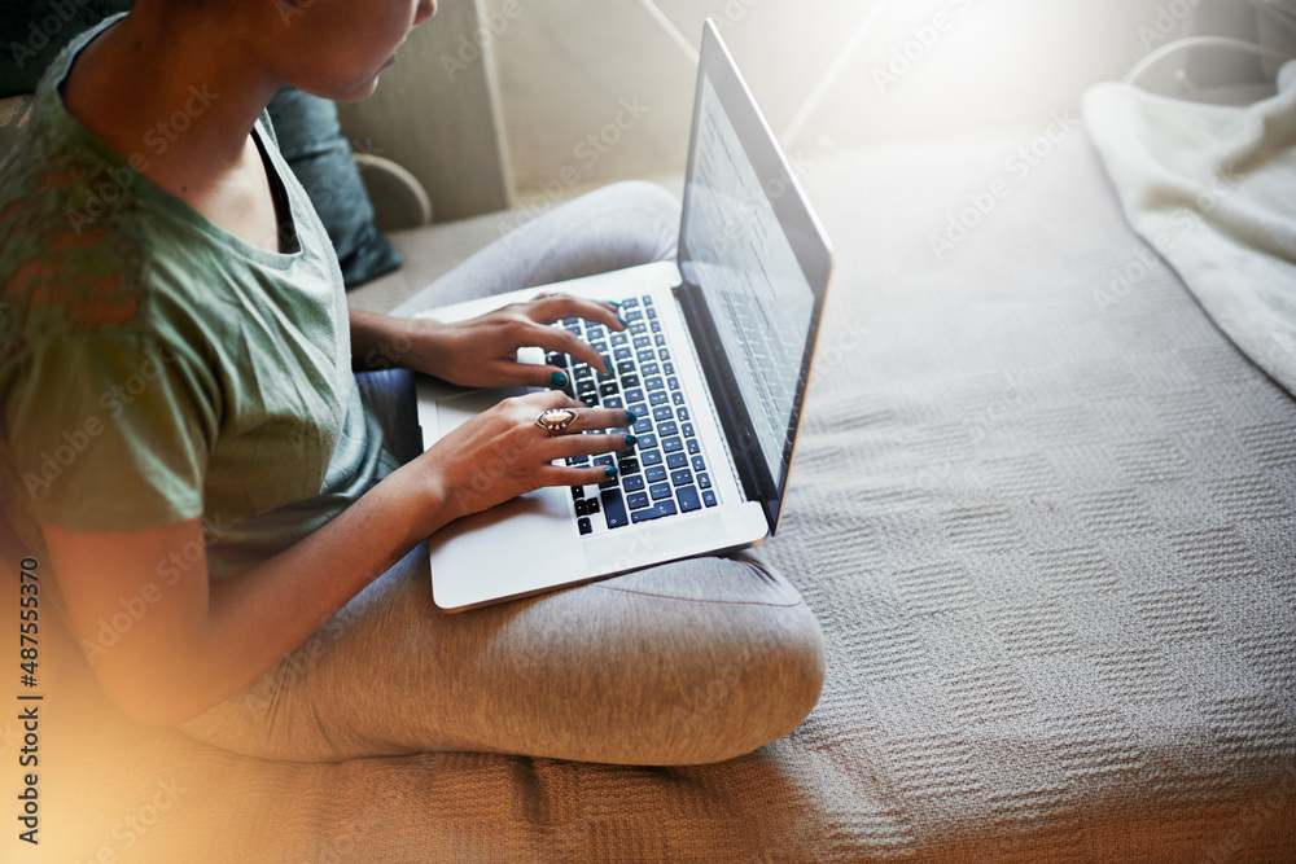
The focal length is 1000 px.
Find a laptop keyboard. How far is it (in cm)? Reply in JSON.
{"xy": [655, 428], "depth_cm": 70.1}
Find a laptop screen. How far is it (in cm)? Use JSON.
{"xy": [749, 273], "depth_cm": 67.0}
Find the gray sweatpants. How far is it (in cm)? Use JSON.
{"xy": [550, 644], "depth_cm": 59.4}
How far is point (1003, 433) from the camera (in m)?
0.794
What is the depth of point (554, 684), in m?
0.585
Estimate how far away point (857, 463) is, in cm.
79.4
